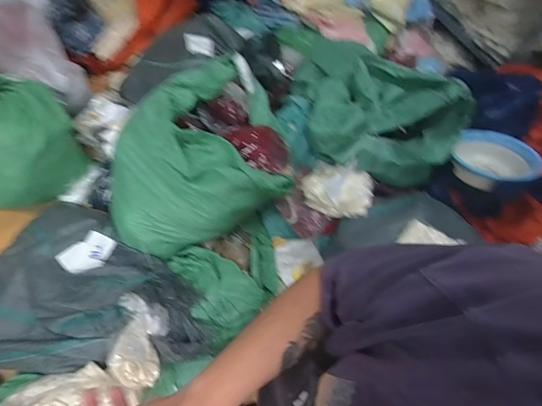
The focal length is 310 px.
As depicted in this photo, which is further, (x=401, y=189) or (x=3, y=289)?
(x=401, y=189)

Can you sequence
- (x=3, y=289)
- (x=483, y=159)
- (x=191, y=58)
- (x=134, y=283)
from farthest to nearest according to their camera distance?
(x=483, y=159) > (x=191, y=58) > (x=3, y=289) > (x=134, y=283)

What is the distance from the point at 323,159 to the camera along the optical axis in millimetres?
1390

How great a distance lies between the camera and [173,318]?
3.871 feet

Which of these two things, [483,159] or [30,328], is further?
[483,159]

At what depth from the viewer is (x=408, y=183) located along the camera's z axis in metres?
1.465

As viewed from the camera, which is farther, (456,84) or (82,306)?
(456,84)

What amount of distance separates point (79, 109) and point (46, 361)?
3.863 ft

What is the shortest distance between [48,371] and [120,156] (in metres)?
0.847

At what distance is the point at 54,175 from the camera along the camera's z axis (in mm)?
1496

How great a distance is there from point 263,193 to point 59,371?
39.56 inches

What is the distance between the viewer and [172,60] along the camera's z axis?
1476 millimetres

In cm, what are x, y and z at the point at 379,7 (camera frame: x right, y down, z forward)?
(76.3, -137.7, 219.5)

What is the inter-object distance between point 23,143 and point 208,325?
1094mm

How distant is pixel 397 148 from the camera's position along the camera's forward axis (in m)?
1.303

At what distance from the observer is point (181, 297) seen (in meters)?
1.200

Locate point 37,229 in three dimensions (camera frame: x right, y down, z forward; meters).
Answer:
(-1.017, 0.115, 1.358)

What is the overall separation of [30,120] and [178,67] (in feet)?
2.196

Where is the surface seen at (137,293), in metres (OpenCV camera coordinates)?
(-0.493, 0.336, 1.154)

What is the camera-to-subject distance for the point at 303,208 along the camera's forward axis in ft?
4.456

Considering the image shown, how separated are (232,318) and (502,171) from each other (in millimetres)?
1608

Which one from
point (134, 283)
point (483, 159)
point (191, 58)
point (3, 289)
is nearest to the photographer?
point (134, 283)

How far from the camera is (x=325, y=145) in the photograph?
1254 mm
